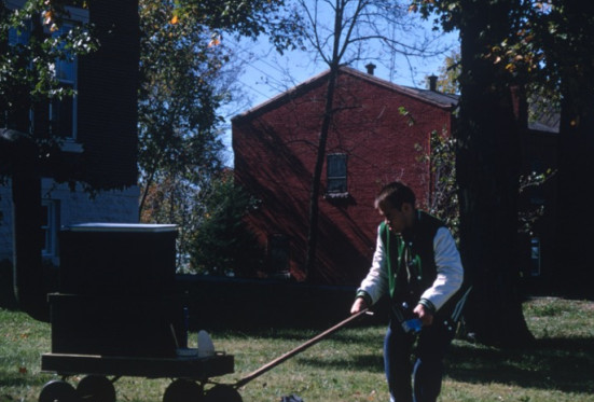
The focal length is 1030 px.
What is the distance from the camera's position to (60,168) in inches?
599

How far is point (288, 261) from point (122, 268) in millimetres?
34242

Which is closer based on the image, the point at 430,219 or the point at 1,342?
the point at 430,219

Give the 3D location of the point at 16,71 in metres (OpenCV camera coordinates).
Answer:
(-4.36, -2.02, 15.85)

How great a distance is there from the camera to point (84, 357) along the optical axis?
7.91 meters

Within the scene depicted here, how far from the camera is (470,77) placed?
14.9m

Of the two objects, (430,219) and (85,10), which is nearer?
(430,219)

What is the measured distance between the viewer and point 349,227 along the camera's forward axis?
40288mm

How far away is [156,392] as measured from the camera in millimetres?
9516

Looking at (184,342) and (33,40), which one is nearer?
(184,342)

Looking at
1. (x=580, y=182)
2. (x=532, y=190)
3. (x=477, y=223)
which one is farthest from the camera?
(x=532, y=190)

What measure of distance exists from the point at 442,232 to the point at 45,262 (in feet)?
45.2

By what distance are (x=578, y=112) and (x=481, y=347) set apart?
3.55m

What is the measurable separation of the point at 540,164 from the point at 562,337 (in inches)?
953

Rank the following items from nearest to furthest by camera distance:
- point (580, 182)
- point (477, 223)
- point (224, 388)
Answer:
1. point (224, 388)
2. point (477, 223)
3. point (580, 182)

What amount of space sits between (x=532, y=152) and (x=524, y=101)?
2397cm

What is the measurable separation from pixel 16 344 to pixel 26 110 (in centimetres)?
510

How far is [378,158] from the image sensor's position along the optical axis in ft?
130

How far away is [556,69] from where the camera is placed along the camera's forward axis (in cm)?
1341

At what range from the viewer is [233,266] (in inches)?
1360

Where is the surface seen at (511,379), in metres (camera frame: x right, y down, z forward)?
(2.42, 2.03, 11.76)

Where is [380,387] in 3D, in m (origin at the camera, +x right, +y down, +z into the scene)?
(0.85, 1.91, 10.53)

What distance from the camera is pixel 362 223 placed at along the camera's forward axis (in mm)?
39802
